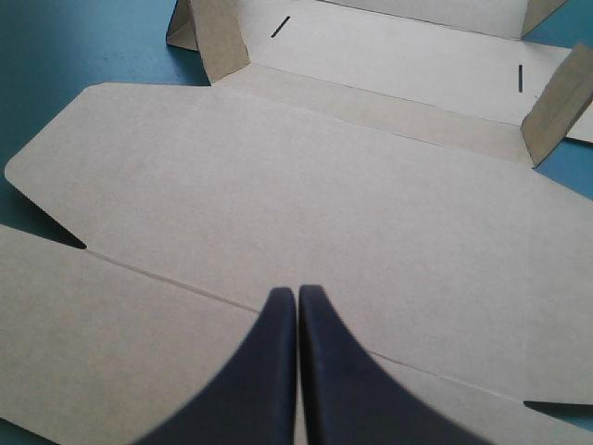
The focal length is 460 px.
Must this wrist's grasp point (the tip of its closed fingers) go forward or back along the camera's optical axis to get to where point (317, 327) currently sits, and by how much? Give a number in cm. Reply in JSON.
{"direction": "back", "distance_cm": 2.7}

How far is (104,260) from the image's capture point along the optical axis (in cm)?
31.9

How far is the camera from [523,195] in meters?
0.401

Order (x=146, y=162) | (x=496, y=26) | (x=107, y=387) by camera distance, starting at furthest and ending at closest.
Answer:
(x=496, y=26), (x=146, y=162), (x=107, y=387)

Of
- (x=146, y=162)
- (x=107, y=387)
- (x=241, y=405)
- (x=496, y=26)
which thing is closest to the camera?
(x=241, y=405)

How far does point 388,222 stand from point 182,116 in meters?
0.217

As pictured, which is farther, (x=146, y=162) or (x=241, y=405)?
(x=146, y=162)

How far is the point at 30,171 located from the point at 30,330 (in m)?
0.145

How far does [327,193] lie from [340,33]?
0.275 m

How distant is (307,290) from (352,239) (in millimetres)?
246

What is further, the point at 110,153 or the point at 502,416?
the point at 110,153

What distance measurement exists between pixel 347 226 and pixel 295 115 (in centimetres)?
14.5

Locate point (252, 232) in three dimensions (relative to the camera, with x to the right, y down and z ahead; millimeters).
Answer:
(-31, 25, 348)

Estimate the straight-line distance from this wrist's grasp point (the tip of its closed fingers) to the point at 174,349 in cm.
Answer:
18.6

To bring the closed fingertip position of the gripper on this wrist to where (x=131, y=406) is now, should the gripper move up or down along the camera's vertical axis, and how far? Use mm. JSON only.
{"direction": "down", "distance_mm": 83}

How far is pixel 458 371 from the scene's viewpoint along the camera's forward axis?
0.946ft

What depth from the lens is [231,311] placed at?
30.1 centimetres

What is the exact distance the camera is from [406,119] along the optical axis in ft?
1.514

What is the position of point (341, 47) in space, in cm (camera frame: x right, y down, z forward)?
(5.8, -18.1, 54.7)

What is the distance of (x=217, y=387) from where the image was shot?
0.242 ft

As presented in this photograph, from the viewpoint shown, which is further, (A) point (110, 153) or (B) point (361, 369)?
(A) point (110, 153)

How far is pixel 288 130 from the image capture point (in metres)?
0.435

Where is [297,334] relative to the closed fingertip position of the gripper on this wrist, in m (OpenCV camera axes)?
(0.000, -0.002, -0.021)

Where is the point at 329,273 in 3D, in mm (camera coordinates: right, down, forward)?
(26, 53, 329)

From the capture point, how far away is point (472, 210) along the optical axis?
0.384m

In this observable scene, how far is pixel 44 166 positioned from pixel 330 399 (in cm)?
37.4

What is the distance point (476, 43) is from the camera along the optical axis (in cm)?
58.1
